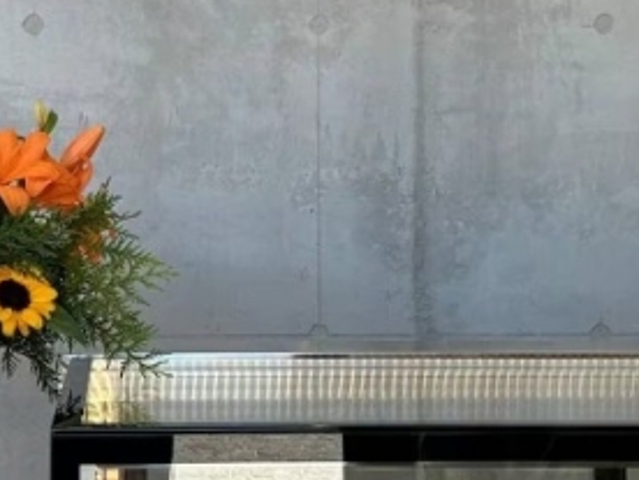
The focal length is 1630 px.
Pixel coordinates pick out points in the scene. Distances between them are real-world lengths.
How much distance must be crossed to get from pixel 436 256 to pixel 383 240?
0.15 meters

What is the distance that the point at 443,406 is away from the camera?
83.2 inches

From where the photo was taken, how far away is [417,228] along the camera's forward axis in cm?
443

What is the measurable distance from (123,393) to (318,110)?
7.43ft

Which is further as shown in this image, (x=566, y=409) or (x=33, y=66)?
(x=33, y=66)

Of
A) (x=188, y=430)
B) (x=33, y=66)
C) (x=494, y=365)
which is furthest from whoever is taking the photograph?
(x=33, y=66)

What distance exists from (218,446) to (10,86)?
99.8 inches

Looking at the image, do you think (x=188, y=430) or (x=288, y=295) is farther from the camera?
(x=288, y=295)

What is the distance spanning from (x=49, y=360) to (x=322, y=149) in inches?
85.1

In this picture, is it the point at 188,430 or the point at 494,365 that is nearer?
the point at 188,430

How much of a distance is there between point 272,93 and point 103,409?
2.38 m

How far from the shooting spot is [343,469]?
2.06 m

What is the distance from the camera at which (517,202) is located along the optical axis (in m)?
4.45

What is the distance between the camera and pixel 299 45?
4390mm

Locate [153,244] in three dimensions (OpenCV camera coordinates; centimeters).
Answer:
(-45, 1, 436)

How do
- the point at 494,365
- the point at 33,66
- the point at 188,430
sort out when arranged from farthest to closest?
the point at 33,66 > the point at 494,365 > the point at 188,430

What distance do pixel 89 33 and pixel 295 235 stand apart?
0.78 m

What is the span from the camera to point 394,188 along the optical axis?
14.5 ft

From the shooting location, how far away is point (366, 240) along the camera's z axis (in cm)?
441

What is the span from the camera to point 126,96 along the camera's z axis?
14.3ft

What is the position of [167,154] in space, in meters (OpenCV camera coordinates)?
(-0.41, -0.23, 4.37)

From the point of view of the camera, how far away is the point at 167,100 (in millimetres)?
4369

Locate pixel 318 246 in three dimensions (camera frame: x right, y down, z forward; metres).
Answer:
(-0.01, 0.02, 4.40)
